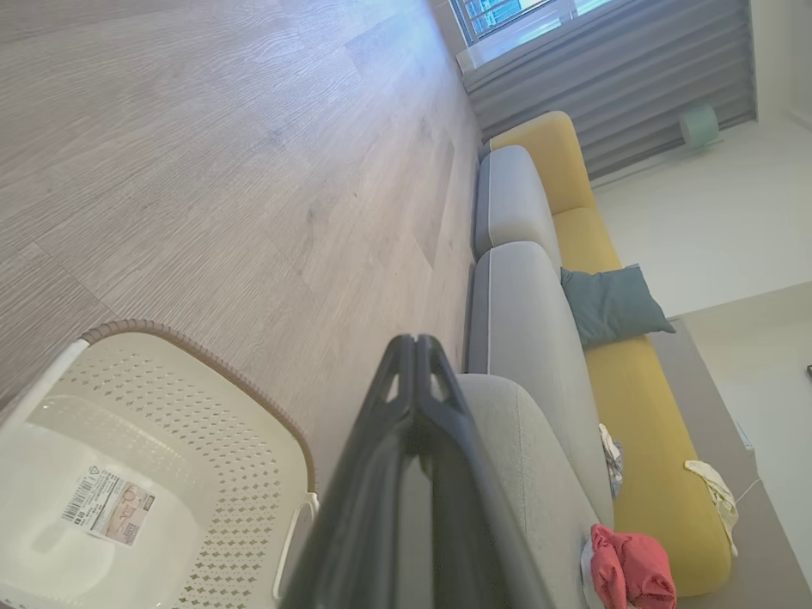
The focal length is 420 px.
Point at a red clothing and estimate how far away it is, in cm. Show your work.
Position in the image: (632, 581)
Endpoints: (591, 571), (669, 571)
Span in the image = 669 − 591 = 78 px
True span ≈ 11.0 cm
Depth = focal length × true span ÷ span in the image = 420 × 11.0 ÷ 78 = 59.2 cm
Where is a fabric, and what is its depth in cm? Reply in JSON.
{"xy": [618, 312], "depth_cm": 198.1}
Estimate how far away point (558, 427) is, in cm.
112.1
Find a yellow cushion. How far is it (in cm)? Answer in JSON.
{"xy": [663, 503], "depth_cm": 139.3}
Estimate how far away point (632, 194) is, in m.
3.393
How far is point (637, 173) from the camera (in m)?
3.580
